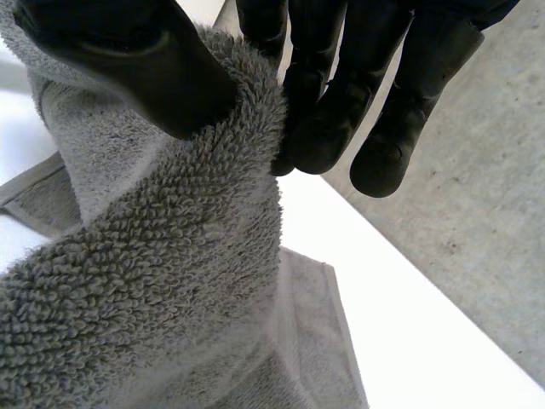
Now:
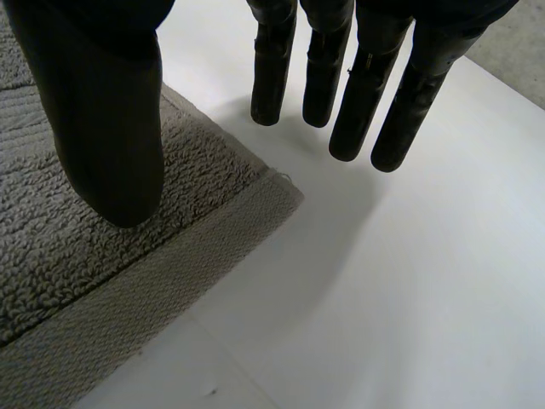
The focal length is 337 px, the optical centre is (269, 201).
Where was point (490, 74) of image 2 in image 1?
[463, 316]
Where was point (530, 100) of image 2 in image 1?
[495, 343]
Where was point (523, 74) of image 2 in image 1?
[488, 321]
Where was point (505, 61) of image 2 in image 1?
[474, 307]
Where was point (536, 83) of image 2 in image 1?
[498, 330]
